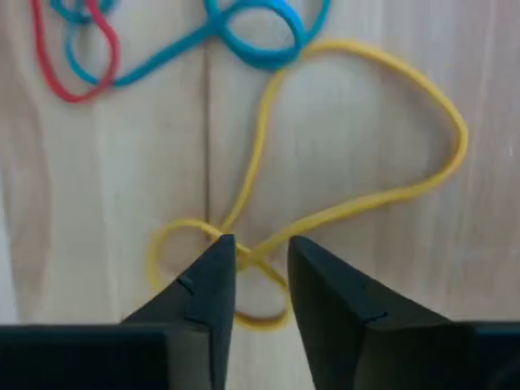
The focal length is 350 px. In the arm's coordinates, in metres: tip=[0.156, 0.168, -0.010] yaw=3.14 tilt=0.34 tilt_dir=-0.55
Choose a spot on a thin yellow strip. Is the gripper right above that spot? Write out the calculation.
Thin yellow strip: pixel (251, 256)
Spot straight below the gripper: (270, 251)
Offset right in the picture ≈ -0.006 m
Offset up in the picture ≈ -0.002 m
Picture right, in the arm's axes = (cos(yaw), sin(yaw)) = (cos(3.14), sin(3.14)) = (-1.000, 0.002)
Picture up, in the arm's axes = (-sin(yaw), cos(yaw)) = (-0.002, -1.000)
Move = offset right × picture right + offset up × picture up = -0.006 × (-1.000, 0.002) + (-0.002) × (-0.002, -1.000) = (0.006, 0.002) m
Target = tip + move = (0.156, 0.168) + (0.006, 0.002) = (0.162, 0.170) m
Distance to move = √(0.006² + 0.002²) = 0.006 m
Lined up (within 0.02 m)? 0.006 < 0.02, so yes
